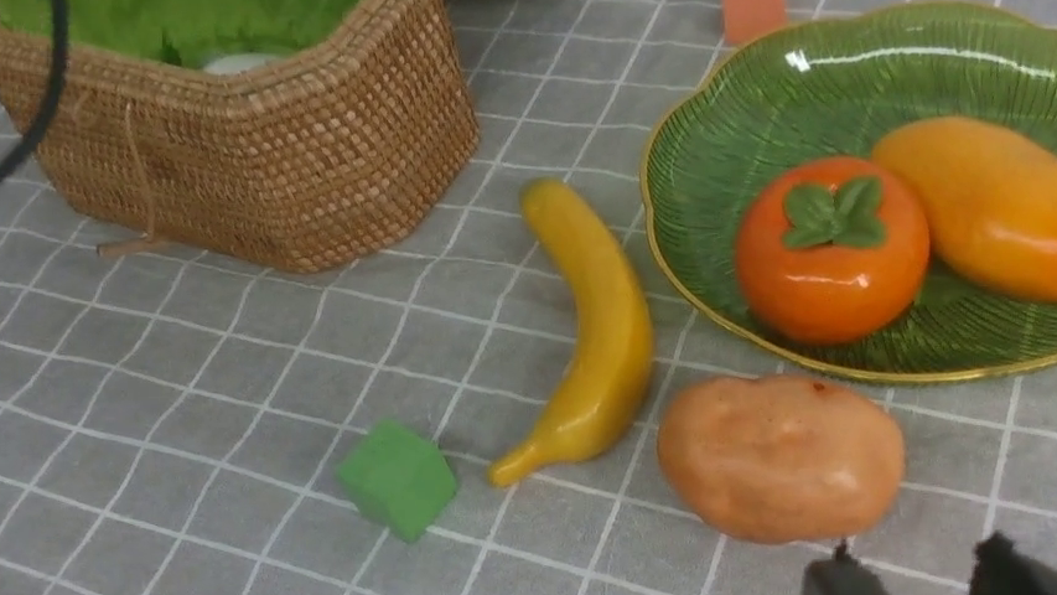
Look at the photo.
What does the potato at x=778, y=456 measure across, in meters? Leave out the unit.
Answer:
0.065
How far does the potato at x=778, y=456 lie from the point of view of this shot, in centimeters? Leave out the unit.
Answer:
42.6
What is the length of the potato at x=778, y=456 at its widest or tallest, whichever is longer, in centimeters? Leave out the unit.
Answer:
9.3
